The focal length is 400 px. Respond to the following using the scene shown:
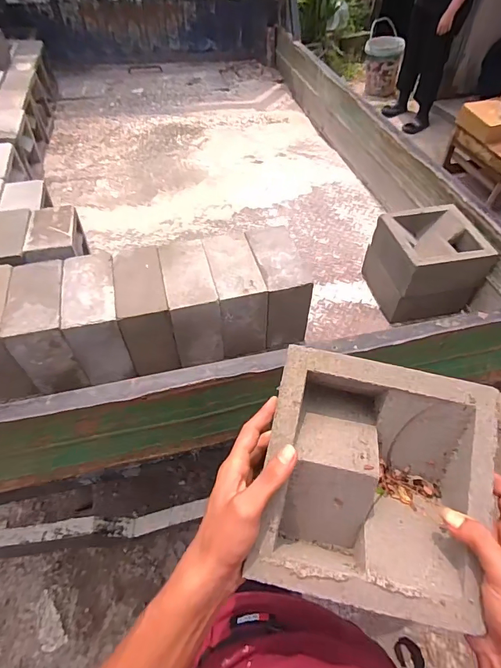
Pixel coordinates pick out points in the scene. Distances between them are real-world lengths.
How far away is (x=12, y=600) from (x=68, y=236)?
1.124 metres

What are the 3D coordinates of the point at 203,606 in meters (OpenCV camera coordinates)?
(-0.037, 0.220, 0.333)

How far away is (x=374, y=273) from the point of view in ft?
3.427

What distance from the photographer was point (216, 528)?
33.3cm

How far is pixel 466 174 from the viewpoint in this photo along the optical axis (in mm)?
2384

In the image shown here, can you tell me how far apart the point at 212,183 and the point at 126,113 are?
70.1 cm

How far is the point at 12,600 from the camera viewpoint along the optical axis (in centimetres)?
126.0

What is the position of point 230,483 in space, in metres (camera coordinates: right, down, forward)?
(-0.017, 0.131, 0.360)

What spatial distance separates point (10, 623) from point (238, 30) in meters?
2.613

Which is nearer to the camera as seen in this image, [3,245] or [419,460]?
[419,460]

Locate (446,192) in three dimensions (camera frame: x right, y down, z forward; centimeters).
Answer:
(50.2, -36.4, 100.9)

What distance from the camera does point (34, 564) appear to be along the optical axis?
131.8 centimetres

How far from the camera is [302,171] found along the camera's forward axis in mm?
1482

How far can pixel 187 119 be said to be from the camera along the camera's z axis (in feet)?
5.791

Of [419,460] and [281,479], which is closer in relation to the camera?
[281,479]

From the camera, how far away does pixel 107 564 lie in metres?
1.323

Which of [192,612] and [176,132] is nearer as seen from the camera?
[192,612]

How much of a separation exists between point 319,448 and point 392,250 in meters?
0.687

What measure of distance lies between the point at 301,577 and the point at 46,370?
676mm

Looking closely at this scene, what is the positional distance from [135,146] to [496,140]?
1.873 m

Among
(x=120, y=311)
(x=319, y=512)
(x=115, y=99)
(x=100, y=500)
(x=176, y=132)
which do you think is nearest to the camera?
(x=319, y=512)

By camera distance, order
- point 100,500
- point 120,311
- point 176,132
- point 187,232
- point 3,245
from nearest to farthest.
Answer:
point 120,311, point 3,245, point 187,232, point 100,500, point 176,132

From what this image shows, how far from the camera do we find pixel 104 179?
145.3cm
